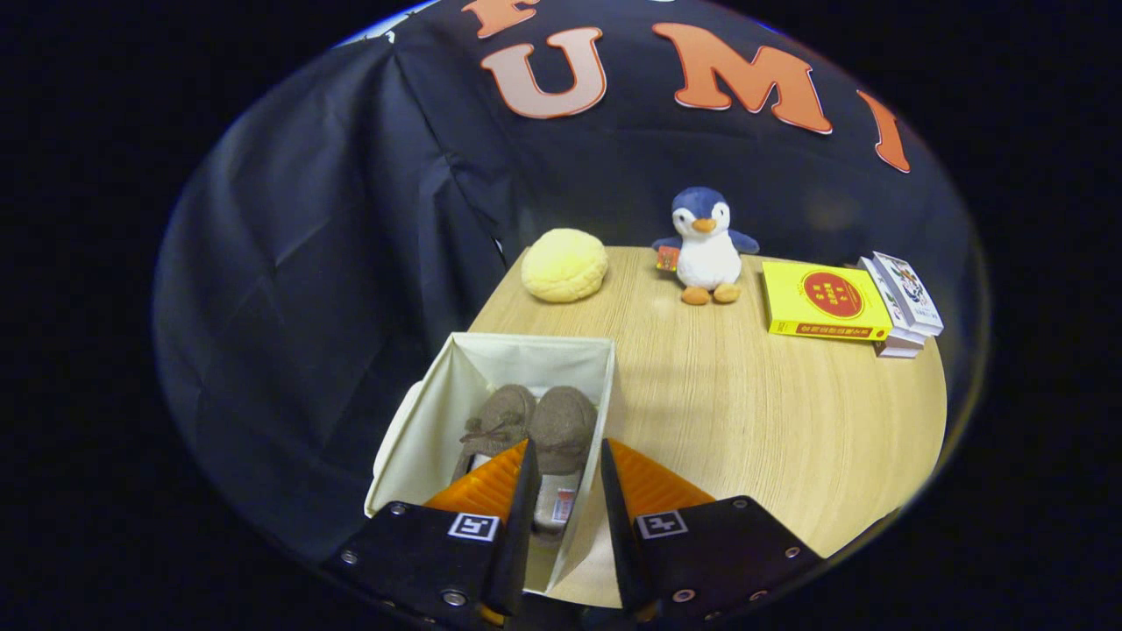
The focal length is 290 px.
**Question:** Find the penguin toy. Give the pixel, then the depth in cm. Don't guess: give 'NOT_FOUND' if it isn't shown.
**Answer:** x=705, y=245, 42cm

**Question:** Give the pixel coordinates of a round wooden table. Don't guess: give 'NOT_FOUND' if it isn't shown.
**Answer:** x=745, y=412

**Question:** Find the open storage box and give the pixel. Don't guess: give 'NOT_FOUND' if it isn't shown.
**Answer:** x=421, y=429

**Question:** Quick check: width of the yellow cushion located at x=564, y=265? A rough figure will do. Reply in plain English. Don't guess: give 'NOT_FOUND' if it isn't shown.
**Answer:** My estimate is 16cm.

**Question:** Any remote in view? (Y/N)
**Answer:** N

